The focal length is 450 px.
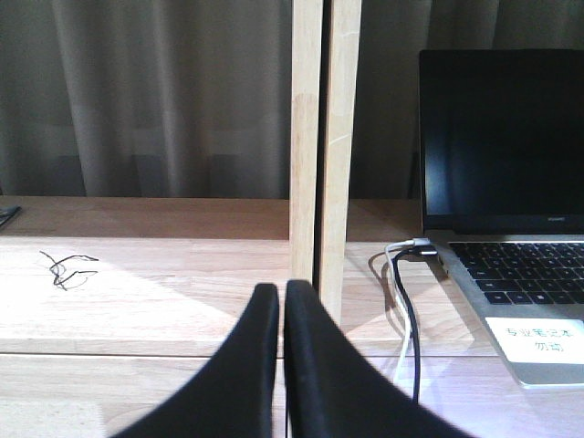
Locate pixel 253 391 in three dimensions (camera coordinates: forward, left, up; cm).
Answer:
(7.0, 0.4, -2.9)

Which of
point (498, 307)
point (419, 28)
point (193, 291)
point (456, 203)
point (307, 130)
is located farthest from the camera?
point (419, 28)

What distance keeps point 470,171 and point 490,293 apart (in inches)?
6.78

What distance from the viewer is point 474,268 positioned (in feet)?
1.528

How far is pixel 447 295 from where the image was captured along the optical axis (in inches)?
17.61

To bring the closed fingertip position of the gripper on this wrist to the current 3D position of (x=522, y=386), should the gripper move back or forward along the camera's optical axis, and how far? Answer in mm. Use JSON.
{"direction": "forward", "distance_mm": 213}

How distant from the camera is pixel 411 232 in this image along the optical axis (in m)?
0.568

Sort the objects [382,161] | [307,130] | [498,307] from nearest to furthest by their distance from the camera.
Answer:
[307,130]
[498,307]
[382,161]

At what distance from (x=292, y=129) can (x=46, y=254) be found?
1.165 ft

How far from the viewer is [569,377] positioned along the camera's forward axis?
338 mm

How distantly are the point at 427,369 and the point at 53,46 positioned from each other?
2.116 ft

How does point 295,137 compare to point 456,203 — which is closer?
point 295,137

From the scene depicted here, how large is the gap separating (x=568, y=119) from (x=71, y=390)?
61.1 centimetres

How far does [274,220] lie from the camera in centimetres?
59.7

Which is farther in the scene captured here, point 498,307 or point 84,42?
point 84,42

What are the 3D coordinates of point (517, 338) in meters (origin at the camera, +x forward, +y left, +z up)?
(0.374, -0.194, -0.113)

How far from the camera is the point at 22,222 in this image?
59.1cm

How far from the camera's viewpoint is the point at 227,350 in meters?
0.084

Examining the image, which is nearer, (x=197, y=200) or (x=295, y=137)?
(x=295, y=137)

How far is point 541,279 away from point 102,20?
63.6cm

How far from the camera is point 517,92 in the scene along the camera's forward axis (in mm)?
549

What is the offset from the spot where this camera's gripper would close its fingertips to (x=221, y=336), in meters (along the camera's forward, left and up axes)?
(0.267, 0.052, -0.086)

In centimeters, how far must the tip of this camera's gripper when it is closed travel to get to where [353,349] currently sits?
3.9

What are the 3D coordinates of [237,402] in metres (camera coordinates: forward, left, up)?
(0.066, 0.006, -0.030)

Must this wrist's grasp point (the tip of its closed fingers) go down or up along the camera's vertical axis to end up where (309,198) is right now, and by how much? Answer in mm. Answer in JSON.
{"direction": "up", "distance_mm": 32}

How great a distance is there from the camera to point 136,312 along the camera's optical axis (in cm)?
41.8
